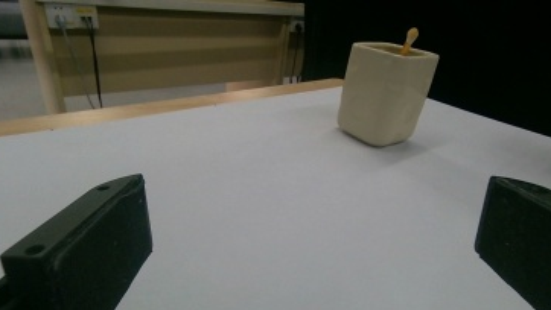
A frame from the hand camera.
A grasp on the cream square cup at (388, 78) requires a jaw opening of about 9.8 cm.
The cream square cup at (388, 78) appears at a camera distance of 35.9 cm.
